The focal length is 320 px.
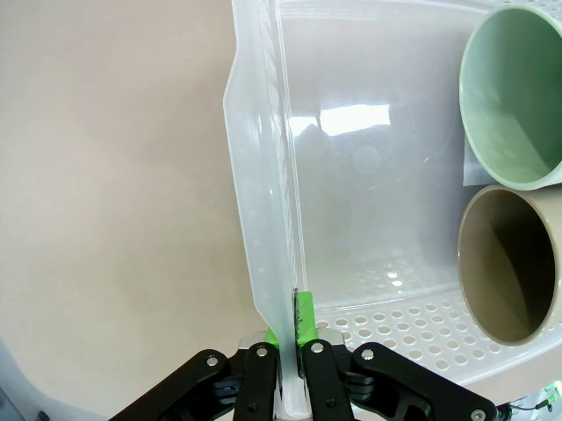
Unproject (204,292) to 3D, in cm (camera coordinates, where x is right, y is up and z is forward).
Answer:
(-5.8, -5.8, 23.0)

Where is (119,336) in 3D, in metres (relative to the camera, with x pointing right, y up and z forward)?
(-0.152, -0.115, 0.259)

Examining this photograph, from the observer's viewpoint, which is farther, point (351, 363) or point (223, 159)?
point (223, 159)

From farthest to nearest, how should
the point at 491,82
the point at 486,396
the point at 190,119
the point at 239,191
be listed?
1. the point at 486,396
2. the point at 190,119
3. the point at 491,82
4. the point at 239,191

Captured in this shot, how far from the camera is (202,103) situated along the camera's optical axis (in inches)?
7.20

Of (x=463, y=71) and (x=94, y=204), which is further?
(x=94, y=204)

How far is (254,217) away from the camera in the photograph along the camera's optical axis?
94mm

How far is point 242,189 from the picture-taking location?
0.090 metres

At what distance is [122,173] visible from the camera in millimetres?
203

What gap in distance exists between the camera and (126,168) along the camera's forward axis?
20.2 cm

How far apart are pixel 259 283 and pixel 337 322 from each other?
10.8 cm

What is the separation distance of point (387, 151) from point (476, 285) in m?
0.103

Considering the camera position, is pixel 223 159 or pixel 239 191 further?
pixel 223 159

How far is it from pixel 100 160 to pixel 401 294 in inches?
9.05

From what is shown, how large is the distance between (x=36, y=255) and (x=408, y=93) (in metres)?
0.336

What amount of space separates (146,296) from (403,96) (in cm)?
23.7

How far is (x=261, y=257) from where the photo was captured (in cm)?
9.7

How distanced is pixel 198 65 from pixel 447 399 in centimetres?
20.1

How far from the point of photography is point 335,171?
0.600 ft

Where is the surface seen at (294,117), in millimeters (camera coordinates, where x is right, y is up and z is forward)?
(8, 56, 177)

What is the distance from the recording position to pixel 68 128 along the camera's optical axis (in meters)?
0.194

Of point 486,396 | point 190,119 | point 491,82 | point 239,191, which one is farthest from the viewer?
point 486,396

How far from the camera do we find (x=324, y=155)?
7.22 inches
